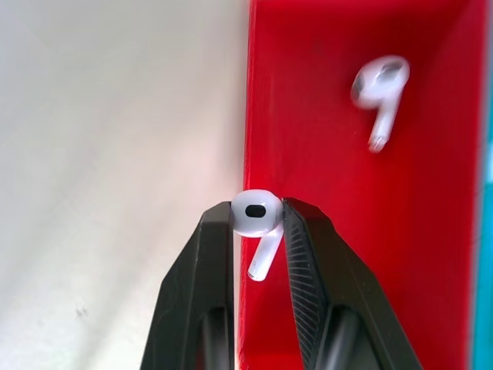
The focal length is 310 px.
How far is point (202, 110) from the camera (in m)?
0.17
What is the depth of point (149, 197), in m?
0.17
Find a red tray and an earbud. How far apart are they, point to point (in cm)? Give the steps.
Red tray: pixel (296, 154), depth ≈ 17.1 cm
Earbud: pixel (379, 84), depth ≈ 15.6 cm
Difference in the image plane ≈ 5.3 cm
Depth difference = 17.1 - 15.6 = 1.5 cm
Distance = √(difference in the image plane² + depth difference²) = √(5.3² + 1.5²) = 5.5 cm
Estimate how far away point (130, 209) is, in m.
0.17
